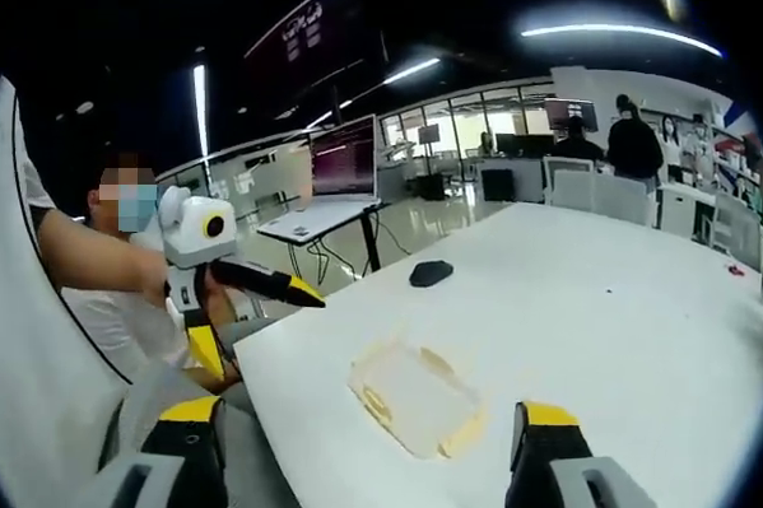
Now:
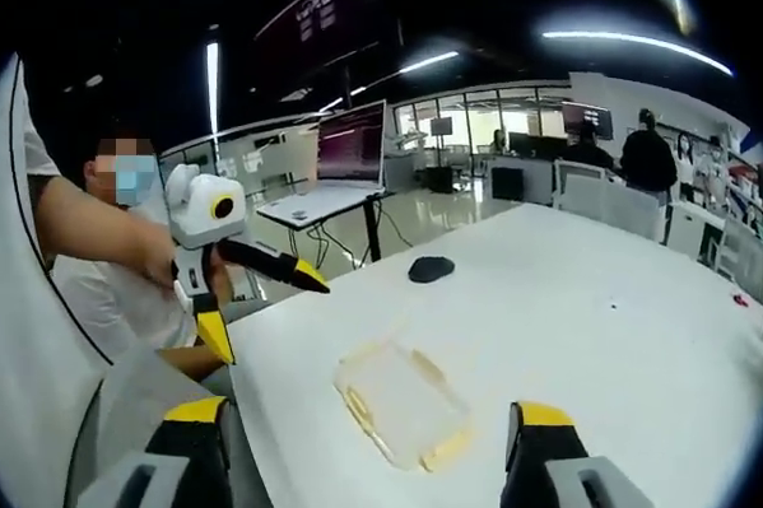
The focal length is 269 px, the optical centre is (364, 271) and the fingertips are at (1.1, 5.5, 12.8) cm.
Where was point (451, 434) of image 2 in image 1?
[465, 421]
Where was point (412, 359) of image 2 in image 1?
[421, 357]
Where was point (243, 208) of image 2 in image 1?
[234, 227]
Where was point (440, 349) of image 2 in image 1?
[445, 346]
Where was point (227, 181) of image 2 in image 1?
[218, 202]
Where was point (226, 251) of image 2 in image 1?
[219, 273]
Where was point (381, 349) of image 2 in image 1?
[390, 350]
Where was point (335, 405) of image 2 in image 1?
[352, 404]
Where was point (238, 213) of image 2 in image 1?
[230, 232]
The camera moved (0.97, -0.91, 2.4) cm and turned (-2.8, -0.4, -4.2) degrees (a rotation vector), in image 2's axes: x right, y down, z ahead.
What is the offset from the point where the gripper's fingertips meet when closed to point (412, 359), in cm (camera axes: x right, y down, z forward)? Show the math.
Same point in image 1: (421, 357)
Lens distortion: small
With the camera's turn undone = (421, 357) rotated by (2.8, 0.4, 4.2) degrees = (416, 347)
Shift in y = 347 − 359 = -12 px
Pixels from centre = 347 − 271 = 76 px
Depth = (focal length × move down − pixels from centre × move ahead) ÷ shift = (269 × (-0.91) − 76 × 2.4) ÷ (-12) = (-244.79 − 182.4) ÷ (-12) = -427.19 ÷ (-12) = 35.6 cm
Right of the camera ≈ 6.6 cm
Down from the camera ≈ 12.2 cm
Offset = (right, down, depth) − fingertips = (6.6, 12.2, 35.6) − (1.1, 5.5, 12.8) = (5.5, 6.7, 22.8) cm
If I closed now, would that point be between the fingertips? no
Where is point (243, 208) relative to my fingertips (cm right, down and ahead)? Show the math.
Same point in image 1: (234, 227)
Lens distortion: too large to triangulate
Depth by eye ≈ 26.5 cm
Right of the camera ≈ -13.0 cm
Down from the camera ≈ -6.9 cm
Offset = (right, down, depth) − fingertips = (-13.0, -6.9, 26.5) − (1.1, 5.5, 12.8) = (-14.1, -12.4, 13.7) cm
If I closed now, would that point be between the fingertips? no
